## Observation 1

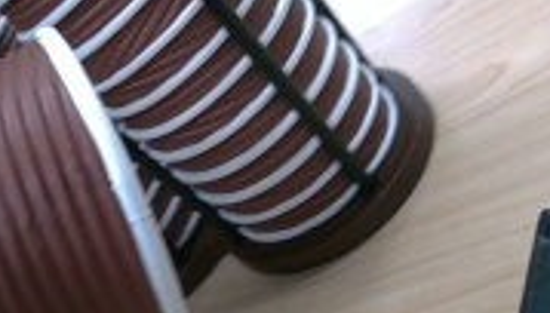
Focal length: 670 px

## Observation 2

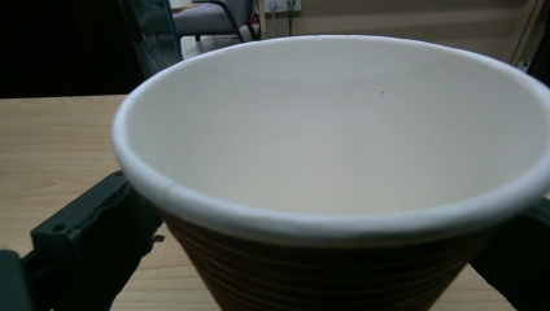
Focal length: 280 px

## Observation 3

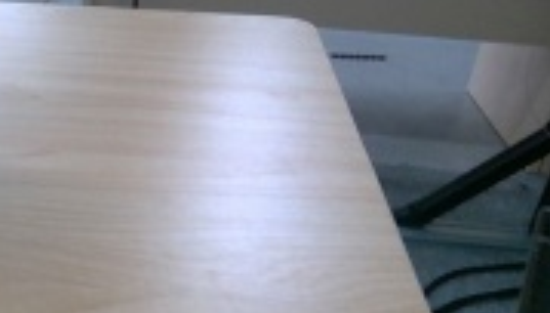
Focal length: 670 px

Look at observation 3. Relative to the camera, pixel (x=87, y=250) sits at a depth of 24cm.
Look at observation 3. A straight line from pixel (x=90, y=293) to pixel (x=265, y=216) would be 8cm long.
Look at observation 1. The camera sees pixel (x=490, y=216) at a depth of 24cm.
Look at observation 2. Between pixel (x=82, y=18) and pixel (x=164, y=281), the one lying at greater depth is pixel (x=82, y=18).
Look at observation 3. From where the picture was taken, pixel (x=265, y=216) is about 27cm away.
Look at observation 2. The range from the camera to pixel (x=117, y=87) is 133cm.
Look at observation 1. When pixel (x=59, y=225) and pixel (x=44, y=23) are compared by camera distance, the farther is pixel (x=44, y=23).
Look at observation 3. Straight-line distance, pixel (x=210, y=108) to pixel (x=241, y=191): 9cm.
